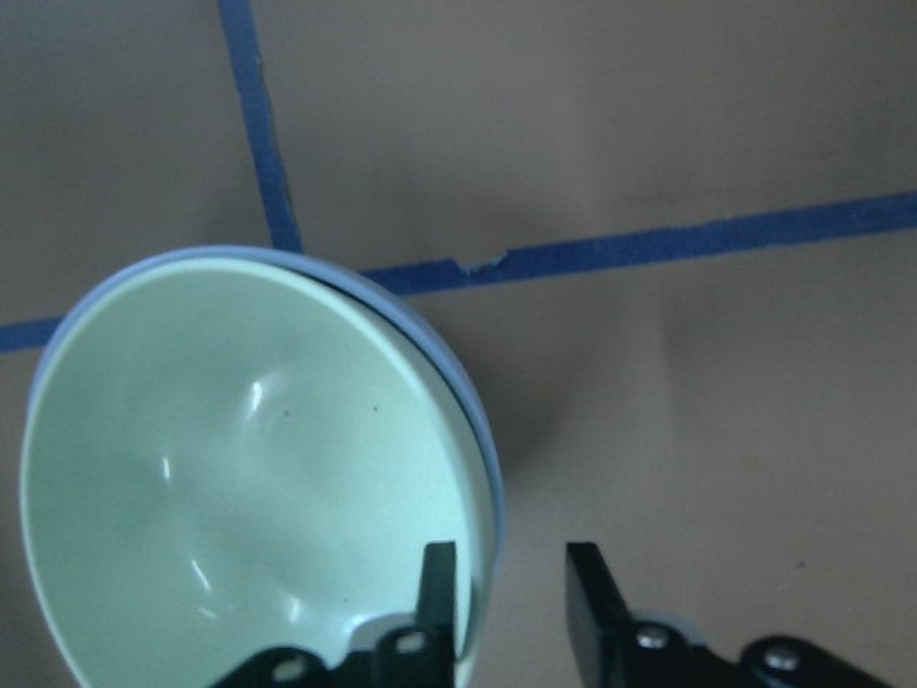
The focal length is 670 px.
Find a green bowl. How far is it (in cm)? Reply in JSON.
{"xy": [242, 475], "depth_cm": 21.2}
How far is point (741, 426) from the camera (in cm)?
20.4
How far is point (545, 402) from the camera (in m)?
0.21
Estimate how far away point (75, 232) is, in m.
0.23
